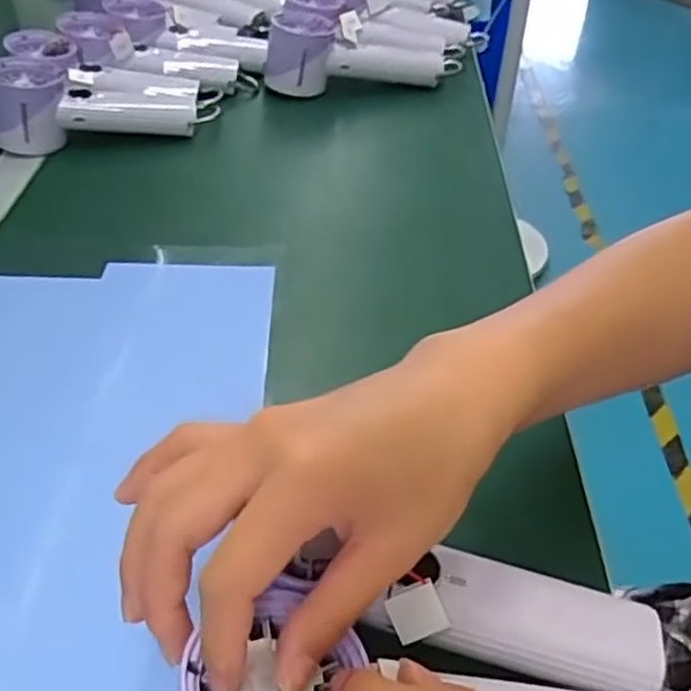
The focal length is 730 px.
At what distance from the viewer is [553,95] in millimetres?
2602

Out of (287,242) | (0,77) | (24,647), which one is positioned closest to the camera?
(24,647)

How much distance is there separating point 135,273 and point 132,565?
294 mm

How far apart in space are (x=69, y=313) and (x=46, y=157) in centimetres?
20.8

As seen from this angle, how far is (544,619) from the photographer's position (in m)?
0.288

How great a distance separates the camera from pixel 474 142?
685 millimetres

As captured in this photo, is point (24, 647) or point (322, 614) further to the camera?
point (24, 647)

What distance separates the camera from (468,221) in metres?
0.576

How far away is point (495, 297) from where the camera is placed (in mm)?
508

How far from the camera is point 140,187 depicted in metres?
0.603

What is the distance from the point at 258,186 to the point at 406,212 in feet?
0.420

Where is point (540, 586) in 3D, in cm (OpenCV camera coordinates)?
(8.0, 10.0, 30.1)

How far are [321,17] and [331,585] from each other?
651 mm

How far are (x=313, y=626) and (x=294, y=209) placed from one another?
41.0 centimetres

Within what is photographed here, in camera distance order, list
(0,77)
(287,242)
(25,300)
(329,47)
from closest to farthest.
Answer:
(25,300), (287,242), (0,77), (329,47)

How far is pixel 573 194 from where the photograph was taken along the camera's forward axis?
1.990 m

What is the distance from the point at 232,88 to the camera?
28.50 inches

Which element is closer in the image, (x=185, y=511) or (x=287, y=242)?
(x=185, y=511)

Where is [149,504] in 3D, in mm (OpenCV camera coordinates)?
(-68, 55, 243)

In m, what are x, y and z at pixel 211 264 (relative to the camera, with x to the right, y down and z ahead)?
(-0.096, -0.057, 0.514)

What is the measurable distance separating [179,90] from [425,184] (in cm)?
24.7

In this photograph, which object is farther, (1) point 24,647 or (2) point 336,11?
(2) point 336,11

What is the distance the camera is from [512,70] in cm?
145.8
